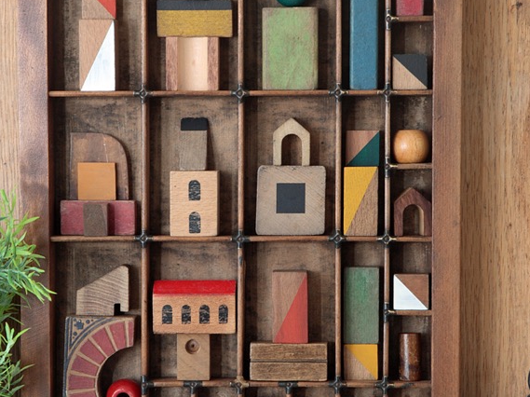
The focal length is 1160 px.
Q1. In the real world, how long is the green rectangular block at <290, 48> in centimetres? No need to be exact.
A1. approx. 6 cm

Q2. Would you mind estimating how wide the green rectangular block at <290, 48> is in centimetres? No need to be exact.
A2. approx. 4 cm

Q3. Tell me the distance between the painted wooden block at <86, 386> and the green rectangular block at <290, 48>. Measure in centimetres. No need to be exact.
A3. approx. 31 cm

